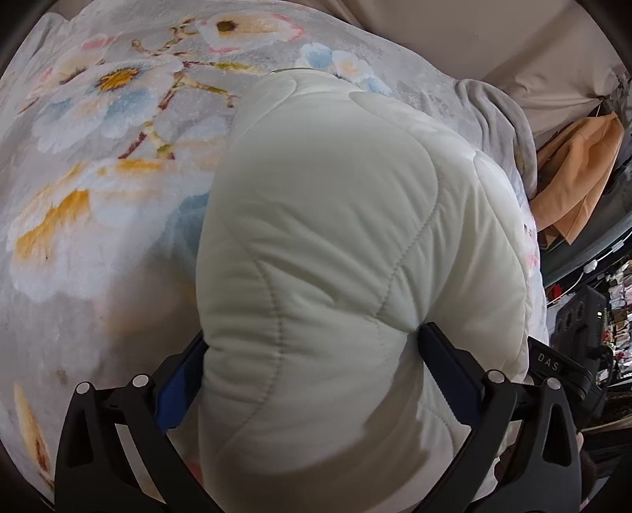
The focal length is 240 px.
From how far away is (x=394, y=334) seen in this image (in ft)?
0.316

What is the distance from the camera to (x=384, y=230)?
93 mm

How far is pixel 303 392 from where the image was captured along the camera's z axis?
77 millimetres

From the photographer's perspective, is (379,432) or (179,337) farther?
(179,337)

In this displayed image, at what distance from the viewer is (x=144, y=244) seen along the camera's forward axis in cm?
13.6

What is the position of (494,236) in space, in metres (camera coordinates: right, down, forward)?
(0.094, -0.011, 0.103)

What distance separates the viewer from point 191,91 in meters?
0.195

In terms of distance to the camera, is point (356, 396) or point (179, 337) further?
point (179, 337)

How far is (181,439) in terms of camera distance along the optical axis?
10.2 cm

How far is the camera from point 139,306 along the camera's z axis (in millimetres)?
123

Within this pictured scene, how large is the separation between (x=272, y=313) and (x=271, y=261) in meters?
0.019

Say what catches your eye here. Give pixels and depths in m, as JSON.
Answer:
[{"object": "white quilted jacket", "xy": [335, 244], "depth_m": 0.088}]

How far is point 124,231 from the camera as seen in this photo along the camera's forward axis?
0.132m

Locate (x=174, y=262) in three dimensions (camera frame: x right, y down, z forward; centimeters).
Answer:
(-9.3, 0.3, 14.2)

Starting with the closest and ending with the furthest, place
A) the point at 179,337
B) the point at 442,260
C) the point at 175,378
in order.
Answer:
1. the point at 175,378
2. the point at 442,260
3. the point at 179,337

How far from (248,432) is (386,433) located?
0.061 m

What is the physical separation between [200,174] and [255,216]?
116 millimetres

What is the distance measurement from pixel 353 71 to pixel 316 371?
39.6 centimetres
